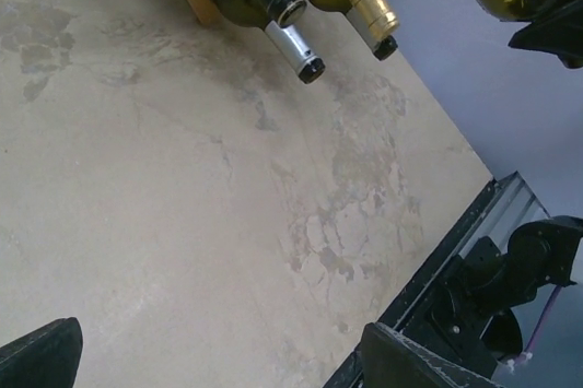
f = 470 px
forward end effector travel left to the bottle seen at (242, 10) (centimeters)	41.1
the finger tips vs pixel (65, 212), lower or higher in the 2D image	lower
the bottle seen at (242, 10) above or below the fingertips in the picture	above
